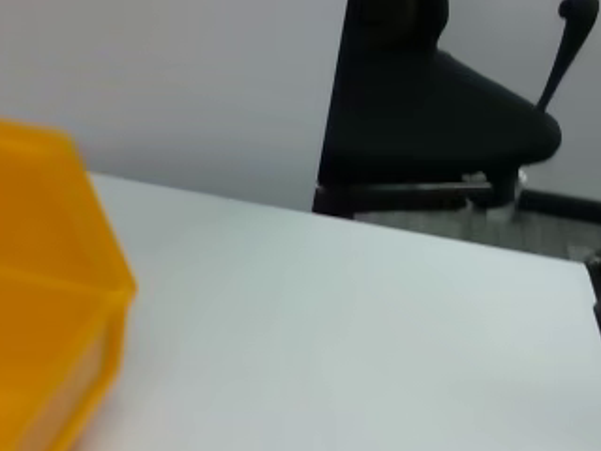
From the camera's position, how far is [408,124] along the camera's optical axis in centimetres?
199.0

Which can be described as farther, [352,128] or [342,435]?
[352,128]

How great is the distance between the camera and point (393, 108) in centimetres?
206.3

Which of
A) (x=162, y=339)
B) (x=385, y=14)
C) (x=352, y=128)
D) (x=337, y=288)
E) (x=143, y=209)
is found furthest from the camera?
(x=385, y=14)

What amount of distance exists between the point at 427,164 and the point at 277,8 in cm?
119.8

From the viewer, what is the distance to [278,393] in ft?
1.697

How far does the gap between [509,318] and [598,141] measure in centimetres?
223.8

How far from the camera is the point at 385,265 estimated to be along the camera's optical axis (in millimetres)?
663

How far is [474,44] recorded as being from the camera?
2630mm

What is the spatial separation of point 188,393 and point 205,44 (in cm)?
29.8

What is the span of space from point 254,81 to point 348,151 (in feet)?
3.686

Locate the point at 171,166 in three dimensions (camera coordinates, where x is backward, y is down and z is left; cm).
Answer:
(-76.8, -4.0, 8.7)

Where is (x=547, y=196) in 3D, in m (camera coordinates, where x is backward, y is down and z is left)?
(-2.818, -0.069, -0.594)

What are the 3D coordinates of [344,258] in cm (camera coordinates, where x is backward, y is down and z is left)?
(-66.4, 1.9, -2.6)

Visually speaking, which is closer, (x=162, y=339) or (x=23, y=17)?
(x=162, y=339)

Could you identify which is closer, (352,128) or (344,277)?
(344,277)

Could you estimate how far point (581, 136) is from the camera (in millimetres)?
2766

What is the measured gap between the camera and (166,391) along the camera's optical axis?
1.659ft

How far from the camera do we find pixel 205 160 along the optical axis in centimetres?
76.6

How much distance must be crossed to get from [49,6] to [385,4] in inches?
63.23

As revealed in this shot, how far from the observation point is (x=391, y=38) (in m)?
2.308

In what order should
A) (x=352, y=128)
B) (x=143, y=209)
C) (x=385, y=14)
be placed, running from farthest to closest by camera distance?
(x=385, y=14), (x=352, y=128), (x=143, y=209)

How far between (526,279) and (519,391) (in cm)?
13.2
